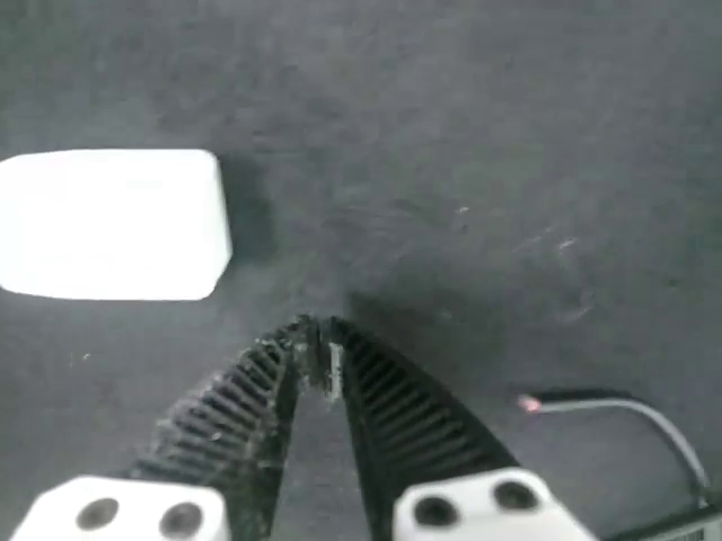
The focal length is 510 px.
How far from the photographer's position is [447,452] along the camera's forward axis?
87 mm

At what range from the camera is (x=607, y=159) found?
119 mm

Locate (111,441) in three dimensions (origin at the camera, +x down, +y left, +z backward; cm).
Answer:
(5.5, 7.5, -15.9)

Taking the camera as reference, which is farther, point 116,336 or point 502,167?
point 116,336

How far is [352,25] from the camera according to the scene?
0.349 feet

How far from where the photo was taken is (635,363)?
14.5 centimetres

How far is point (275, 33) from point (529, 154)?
6.2 cm

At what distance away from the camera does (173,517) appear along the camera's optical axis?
0.241ft

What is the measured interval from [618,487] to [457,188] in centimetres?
11.9

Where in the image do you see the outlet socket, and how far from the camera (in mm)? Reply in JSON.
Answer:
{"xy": [107, 225], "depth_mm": 118}

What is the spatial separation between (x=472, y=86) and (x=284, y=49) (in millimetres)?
41

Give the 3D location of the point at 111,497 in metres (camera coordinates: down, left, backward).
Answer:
(0.034, 0.035, -0.074)

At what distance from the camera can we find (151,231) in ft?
0.389

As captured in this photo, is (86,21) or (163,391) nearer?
(86,21)

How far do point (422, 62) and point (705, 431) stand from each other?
0.140m

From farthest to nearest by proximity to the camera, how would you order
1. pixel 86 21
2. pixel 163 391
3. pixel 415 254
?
pixel 163 391
pixel 415 254
pixel 86 21

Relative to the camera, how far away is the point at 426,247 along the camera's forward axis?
129 mm

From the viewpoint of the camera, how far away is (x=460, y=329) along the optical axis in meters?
0.140
